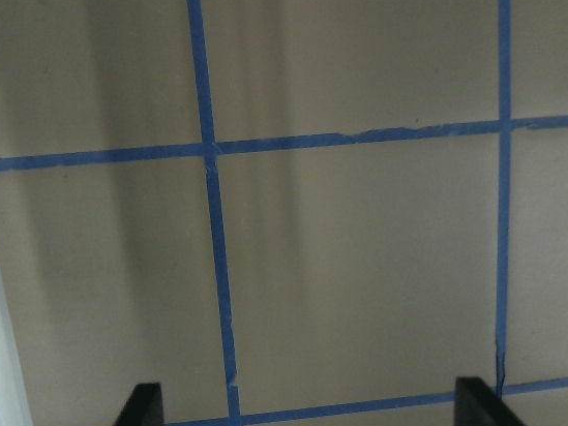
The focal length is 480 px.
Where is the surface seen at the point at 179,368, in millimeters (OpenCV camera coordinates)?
(-90, 134, 410)

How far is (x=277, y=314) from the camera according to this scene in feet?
1.338

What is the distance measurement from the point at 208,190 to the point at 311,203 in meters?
0.084

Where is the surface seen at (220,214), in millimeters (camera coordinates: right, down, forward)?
(-51, 1, 386)

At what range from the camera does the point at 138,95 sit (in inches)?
14.23

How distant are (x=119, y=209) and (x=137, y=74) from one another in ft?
0.344

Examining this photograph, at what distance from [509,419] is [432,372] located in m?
0.334

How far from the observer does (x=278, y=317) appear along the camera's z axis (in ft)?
1.340

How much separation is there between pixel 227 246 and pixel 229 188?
0.158 feet

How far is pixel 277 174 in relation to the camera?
0.383m

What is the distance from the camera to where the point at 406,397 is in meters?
0.436

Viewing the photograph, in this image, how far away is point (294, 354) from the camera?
1.368ft

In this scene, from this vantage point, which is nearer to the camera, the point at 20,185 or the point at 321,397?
the point at 20,185

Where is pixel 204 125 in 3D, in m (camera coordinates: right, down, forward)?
(-0.062, -0.068, 0.370)

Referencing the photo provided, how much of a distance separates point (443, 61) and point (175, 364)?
33.2 centimetres

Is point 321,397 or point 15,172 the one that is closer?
point 15,172

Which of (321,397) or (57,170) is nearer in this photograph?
(57,170)

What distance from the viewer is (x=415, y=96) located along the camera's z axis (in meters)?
0.381

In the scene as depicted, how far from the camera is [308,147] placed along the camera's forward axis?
0.381 metres

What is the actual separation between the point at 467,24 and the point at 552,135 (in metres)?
0.118

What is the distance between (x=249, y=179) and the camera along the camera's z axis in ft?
1.253
